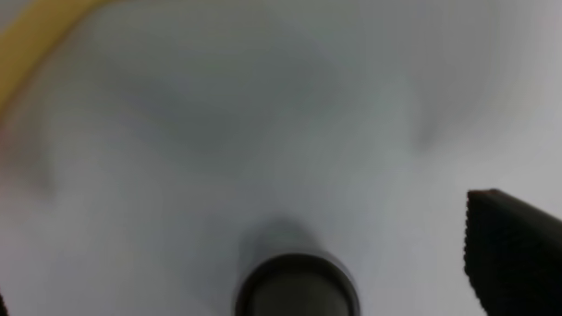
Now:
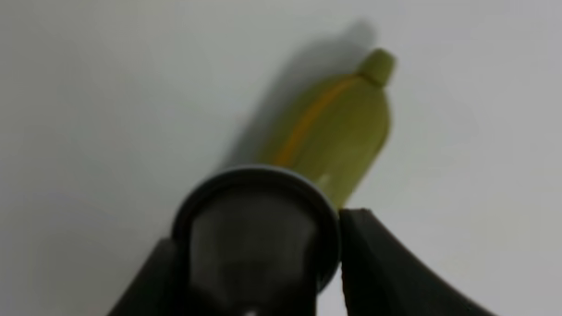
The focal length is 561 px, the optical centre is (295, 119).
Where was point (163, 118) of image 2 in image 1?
out of view
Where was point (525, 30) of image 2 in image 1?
out of view
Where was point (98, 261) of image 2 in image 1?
out of view
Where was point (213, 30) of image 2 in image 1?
out of view
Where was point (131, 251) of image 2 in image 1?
out of view
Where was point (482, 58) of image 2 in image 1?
out of view
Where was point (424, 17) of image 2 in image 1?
out of view
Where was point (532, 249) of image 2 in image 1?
out of view
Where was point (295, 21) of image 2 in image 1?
out of view
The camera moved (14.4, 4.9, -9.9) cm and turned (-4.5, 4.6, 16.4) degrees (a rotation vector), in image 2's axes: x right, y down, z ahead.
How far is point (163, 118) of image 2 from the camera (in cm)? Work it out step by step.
Match in image 1: out of view, so can't triangulate
Estimated depth ≈ 29.0 cm
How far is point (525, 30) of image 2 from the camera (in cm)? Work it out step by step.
Match in image 1: out of view, so can't triangulate
Estimated depth ≈ 29.8 cm
